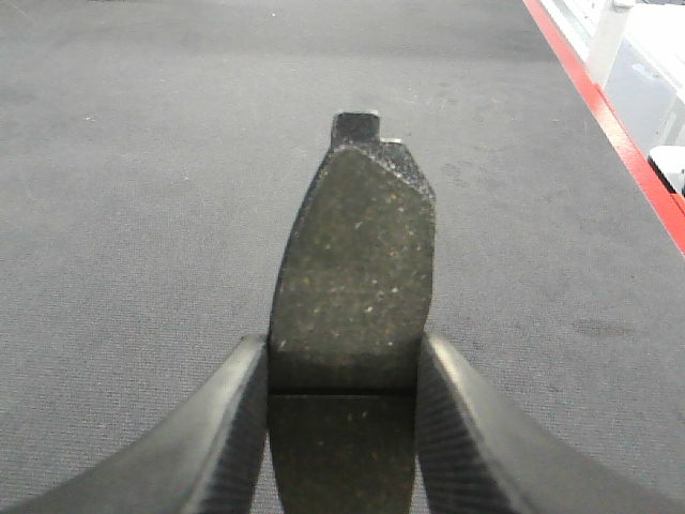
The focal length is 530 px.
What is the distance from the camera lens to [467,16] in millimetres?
928

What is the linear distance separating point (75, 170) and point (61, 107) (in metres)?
0.148

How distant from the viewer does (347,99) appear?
0.679 metres

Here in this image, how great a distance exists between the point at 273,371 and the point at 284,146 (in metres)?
0.488

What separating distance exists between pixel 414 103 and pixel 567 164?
204 millimetres

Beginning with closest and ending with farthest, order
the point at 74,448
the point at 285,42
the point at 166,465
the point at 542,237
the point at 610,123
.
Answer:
1. the point at 166,465
2. the point at 74,448
3. the point at 542,237
4. the point at 610,123
5. the point at 285,42

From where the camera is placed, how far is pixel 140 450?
3.00 inches

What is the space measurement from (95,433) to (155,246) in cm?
17.0

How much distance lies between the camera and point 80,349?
1.224 ft

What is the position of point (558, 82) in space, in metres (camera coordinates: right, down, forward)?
(0.294, -0.215, 0.725)

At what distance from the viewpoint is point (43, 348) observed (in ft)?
1.223

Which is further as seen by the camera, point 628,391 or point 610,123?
point 610,123

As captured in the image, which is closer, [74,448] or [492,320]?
[74,448]

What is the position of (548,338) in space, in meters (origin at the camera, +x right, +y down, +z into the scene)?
(0.150, 0.071, 0.387)

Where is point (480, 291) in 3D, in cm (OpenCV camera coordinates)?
(11.0, 4.0, 42.1)

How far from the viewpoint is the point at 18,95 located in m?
0.656

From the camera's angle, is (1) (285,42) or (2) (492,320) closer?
(2) (492,320)

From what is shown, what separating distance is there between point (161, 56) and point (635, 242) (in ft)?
2.128

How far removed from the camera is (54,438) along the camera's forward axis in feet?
1.064

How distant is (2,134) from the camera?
58.6 centimetres

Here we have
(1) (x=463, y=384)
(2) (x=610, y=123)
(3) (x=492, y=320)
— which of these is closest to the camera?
(1) (x=463, y=384)

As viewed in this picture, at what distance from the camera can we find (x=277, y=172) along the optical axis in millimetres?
544

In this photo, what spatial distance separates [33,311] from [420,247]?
379 millimetres
